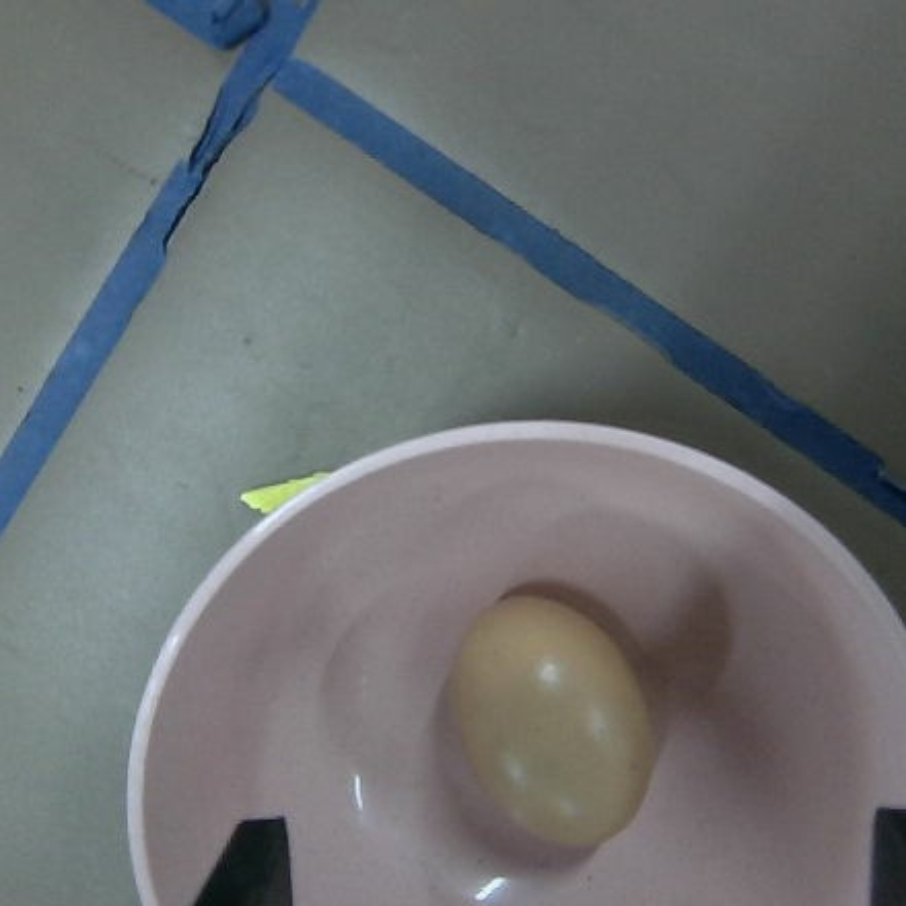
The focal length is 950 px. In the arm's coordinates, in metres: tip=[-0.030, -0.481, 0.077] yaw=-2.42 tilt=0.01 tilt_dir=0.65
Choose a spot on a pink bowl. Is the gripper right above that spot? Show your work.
Pink bowl: at (295, 690)
Spot straight below the gripper: (561, 740)
Error right in the image ≈ -0.061 m
Error up in the image ≈ 0.008 m
Image right, in the arm's axes = (cos(yaw), sin(yaw)) = (cos(-2.42), sin(-2.42)) = (-0.751, -0.661)
Image up, in the arm's axes = (-sin(yaw), cos(yaw)) = (0.661, -0.751)
Move = error right × image right + error up × image up = -0.061 × (-0.751, -0.661) + 0.008 × (0.661, -0.751) = (0.051, 0.034) m
New position = tip + move = (-0.030, -0.481) + (0.051, 0.034) = (0.021, -0.447) m
Length of the move = √(0.051² + 0.034²) = 0.061 m
Lined up (within 0.02 m)? 0.061 ≥ 0.02, so no
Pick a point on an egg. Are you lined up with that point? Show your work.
Egg: at (546, 701)
Spot straight below the gripper: (561, 740)
Error right in the image ≈ -0.003 m
Error up in the image ≈ 0.009 m
Image right, in the arm's axes = (cos(yaw), sin(yaw)) = (cos(-2.42), sin(-2.42)) = (-0.751, -0.661)
Image up, in the arm's axes = (-sin(yaw), cos(yaw)) = (0.661, -0.751)
Move = error right × image right + error up × image up = -0.003 × (-0.751, -0.661) + 0.009 × (0.661, -0.751) = (0.008, -0.005) m
New position = tip + move = (-0.030, -0.481) + (0.008, -0.005) = (-0.022, -0.486) m
Length of the move = √(0.008² + (-0.005)²) = 0.009 m
Lined up (within 0.02 m)? 0.009 < 0.02, so yes
